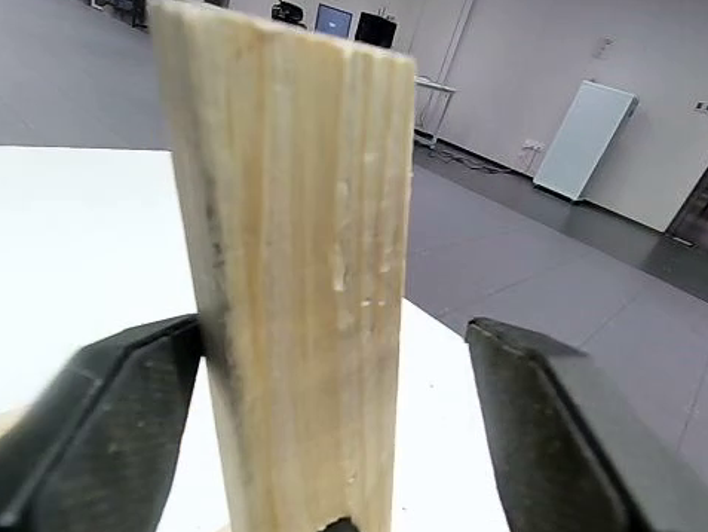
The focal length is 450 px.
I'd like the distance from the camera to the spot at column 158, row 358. around 0.075m
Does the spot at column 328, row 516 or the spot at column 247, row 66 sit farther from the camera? the spot at column 328, row 516
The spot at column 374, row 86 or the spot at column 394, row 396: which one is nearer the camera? the spot at column 374, row 86
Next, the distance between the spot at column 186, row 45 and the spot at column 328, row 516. around 0.096m
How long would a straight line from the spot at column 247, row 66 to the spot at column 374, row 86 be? around 0.024m
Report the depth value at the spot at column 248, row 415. around 0.083m
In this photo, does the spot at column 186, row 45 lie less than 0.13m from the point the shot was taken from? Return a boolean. true
